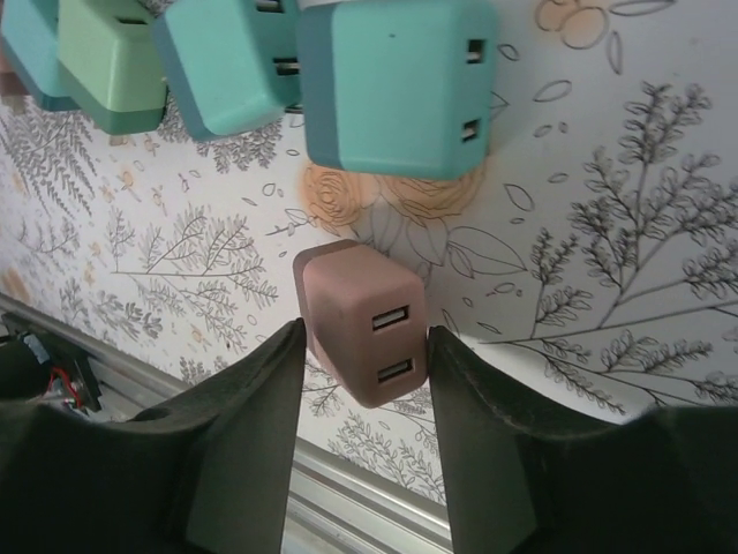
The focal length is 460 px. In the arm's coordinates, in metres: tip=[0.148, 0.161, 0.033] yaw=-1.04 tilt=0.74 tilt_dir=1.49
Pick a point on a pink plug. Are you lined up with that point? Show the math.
Pink plug: pixel (354, 317)
Where the gripper would land if lowered vertically: (365, 333)
Gap right in the picture ≈ 0.011 m (as if seen from straight overhead; perspective puts the point's pixel left of the landing spot)
Gap up in the picture ≈ 0.019 m
Picture right, in the arm's axes = (cos(yaw), sin(yaw)) = (cos(-1.04), sin(-1.04)) = (0.506, -0.862)
Picture up, in the arm's axes = (-sin(yaw), cos(yaw)) = (0.862, 0.506)
Move = gap right × picture right + gap up × picture up = 0.011 × (0.506, -0.862) + 0.019 × (0.862, 0.506) = (0.022, 0.000) m
Goal = tip + move = (0.148, 0.161) + (0.022, 0.000) = (0.170, 0.161) m
Distance to move = √(0.022² + 0.000²) = 0.022 m
Lined up (within 0.02 m)? 0.022 ≥ 0.02, so no
